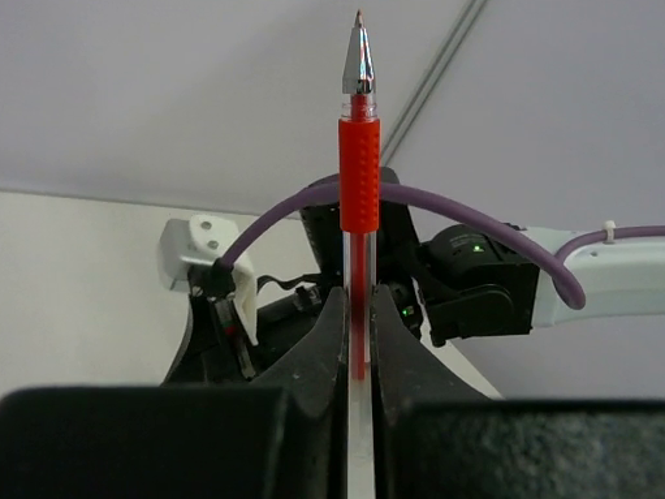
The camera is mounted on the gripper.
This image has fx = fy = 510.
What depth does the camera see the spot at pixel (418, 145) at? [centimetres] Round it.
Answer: The depth is 106 centimeters.
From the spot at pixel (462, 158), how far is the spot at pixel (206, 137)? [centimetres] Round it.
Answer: Straight line: 49 centimeters.
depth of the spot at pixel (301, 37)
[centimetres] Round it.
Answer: I'd say 81 centimeters.
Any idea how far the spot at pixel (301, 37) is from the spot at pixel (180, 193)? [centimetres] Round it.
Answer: approx 33 centimeters
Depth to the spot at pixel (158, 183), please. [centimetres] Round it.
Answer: The camera is 83 centimeters from the spot at pixel (158, 183).
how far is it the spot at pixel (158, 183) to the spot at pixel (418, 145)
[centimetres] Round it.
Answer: Close to 53 centimeters.
